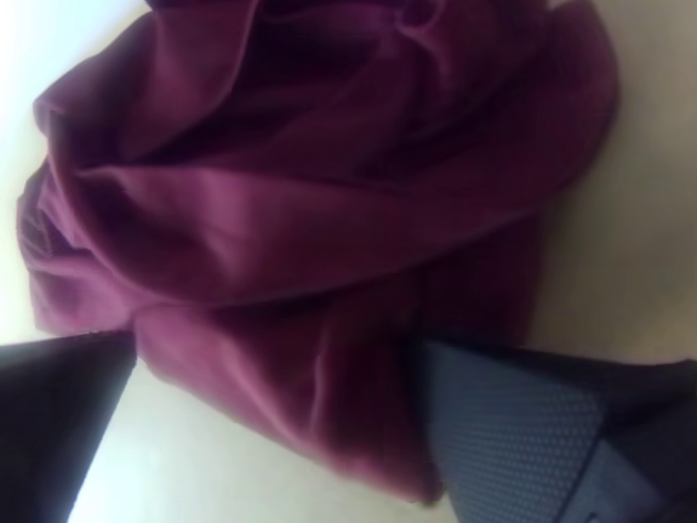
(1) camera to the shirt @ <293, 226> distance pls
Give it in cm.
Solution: 9.3
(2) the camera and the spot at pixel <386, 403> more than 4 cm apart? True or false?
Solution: true
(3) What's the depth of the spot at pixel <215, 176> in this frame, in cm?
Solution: 9.2
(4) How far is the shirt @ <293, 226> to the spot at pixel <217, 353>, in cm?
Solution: 3.8
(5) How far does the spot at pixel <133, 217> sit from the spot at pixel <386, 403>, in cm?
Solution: 8.2
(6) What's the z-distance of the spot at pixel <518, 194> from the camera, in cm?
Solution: 9.7
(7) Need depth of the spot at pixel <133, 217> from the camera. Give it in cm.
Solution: 10.3
